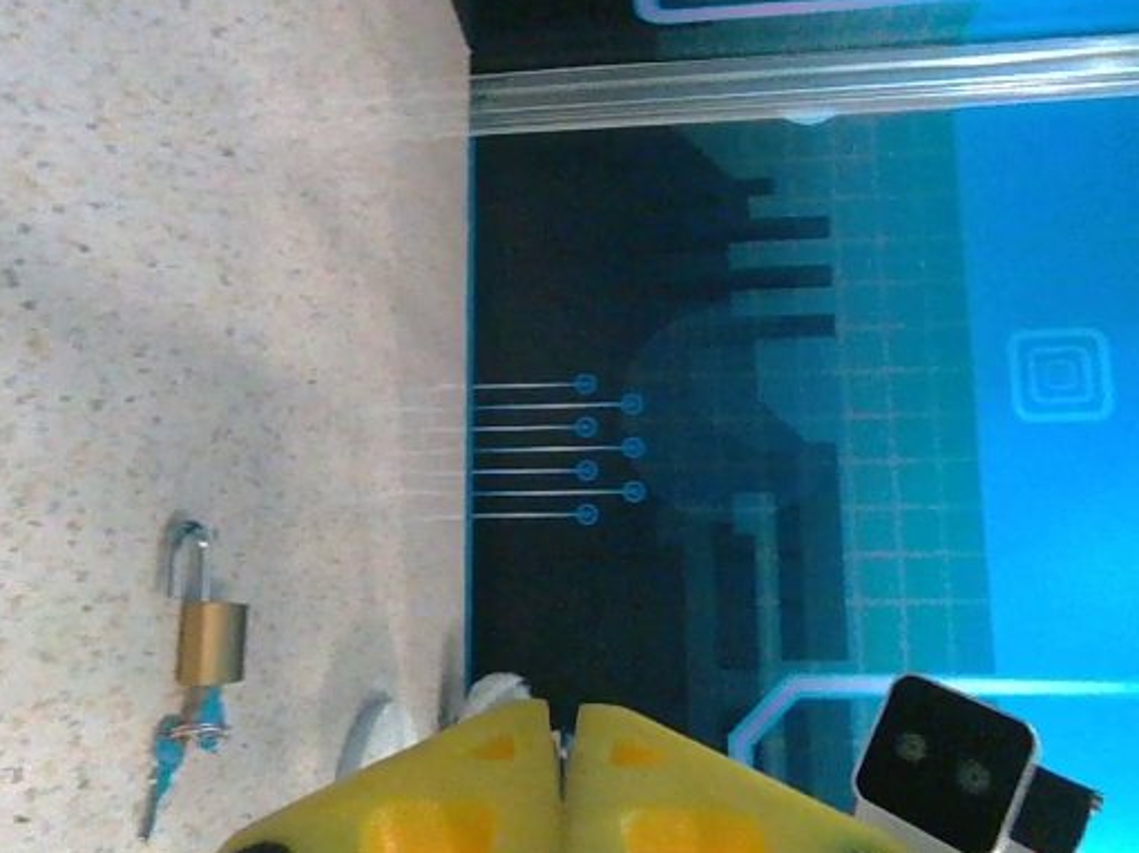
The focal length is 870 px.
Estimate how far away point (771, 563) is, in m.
0.705
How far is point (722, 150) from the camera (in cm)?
75.9
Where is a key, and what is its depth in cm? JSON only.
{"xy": [170, 751], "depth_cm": 24.7}
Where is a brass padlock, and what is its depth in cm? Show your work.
Position in the image: (215, 626)
Edges: (204, 529), (216, 684)
Span in pixels = sqrt((216 - 204)^2 + (684 - 529)^2) = 155 px
Physical span ≈ 4.7 cm
Distance from the camera = focal length * physical span / span in pixels = 870 * 4.7 / 155 = 26.4 cm
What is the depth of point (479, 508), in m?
0.738
